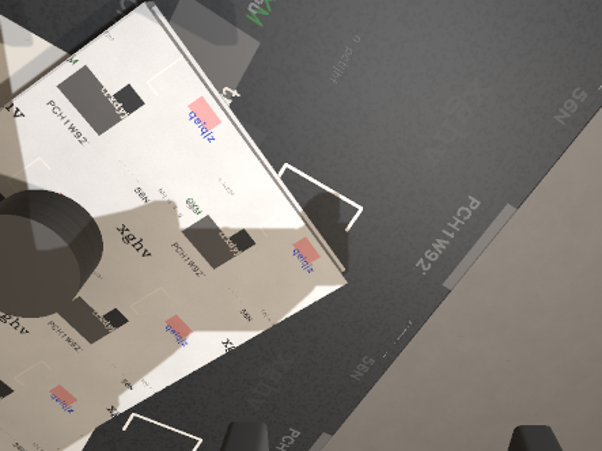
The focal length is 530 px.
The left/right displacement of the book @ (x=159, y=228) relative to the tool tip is 0.11 m left.
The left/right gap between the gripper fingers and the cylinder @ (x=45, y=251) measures 0.15 m left.
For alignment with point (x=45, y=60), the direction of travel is left.
